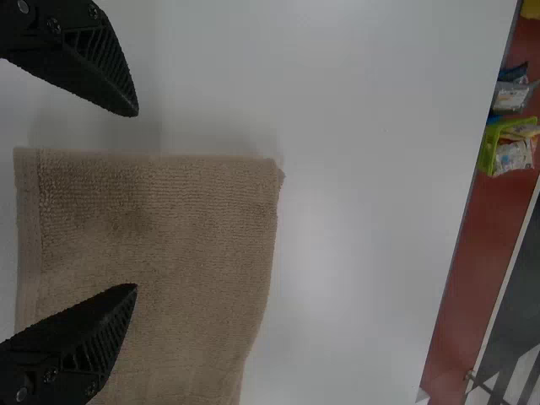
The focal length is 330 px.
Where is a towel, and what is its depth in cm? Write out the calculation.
Location: (169, 245)
Edges: (18, 275), (269, 285)
Apparent size = sqrt((269 - 18)**2 + (285 - 275)**2) = 251 px
Actual size ~ 17.6 cm
Depth = focal length * actual size / apparent size = 330 * 17.6 / 251 = 23.1 cm
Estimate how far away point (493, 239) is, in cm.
240.3
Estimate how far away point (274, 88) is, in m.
0.255
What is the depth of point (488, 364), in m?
3.206
